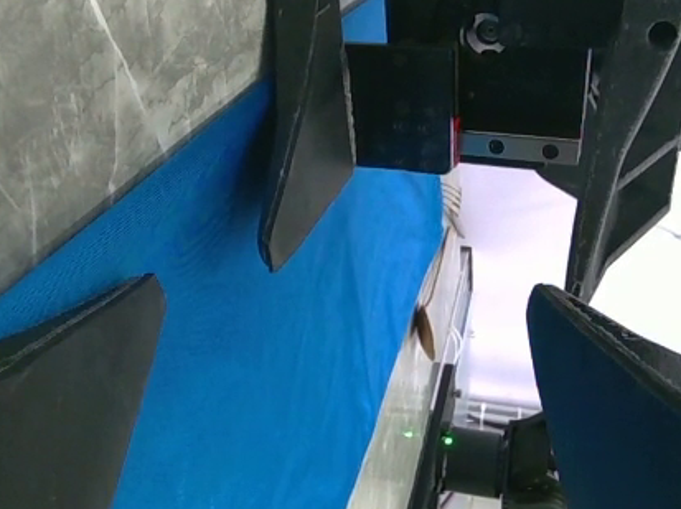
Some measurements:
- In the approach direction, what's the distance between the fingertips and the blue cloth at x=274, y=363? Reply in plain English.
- Approximately 32 millimeters.
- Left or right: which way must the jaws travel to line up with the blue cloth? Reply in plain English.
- Left for the blue cloth.
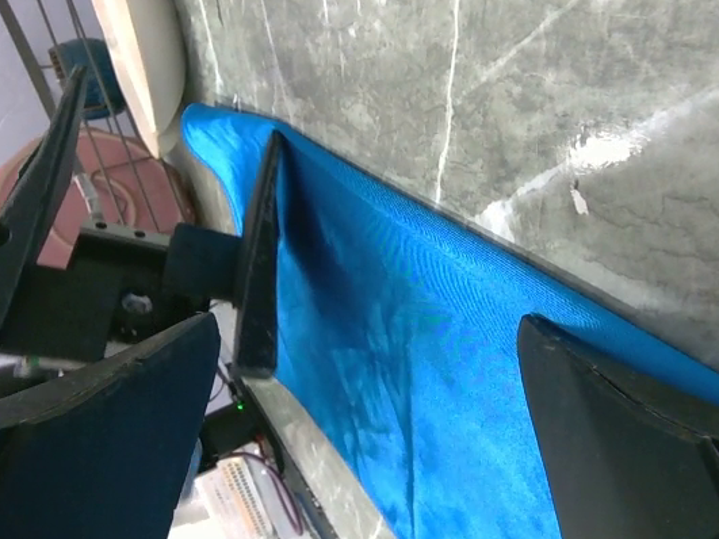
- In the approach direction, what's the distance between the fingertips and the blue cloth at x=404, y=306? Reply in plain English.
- Approximately 43 millimeters.
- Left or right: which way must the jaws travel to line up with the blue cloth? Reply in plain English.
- Right for the blue cloth.
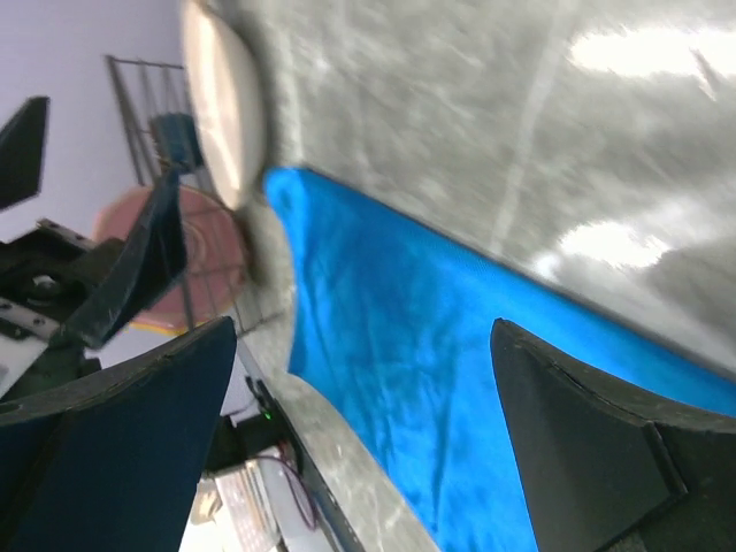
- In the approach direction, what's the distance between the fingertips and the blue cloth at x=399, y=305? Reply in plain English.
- Approximately 93 millimeters.
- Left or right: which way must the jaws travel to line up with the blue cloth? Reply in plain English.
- Right for the blue cloth.
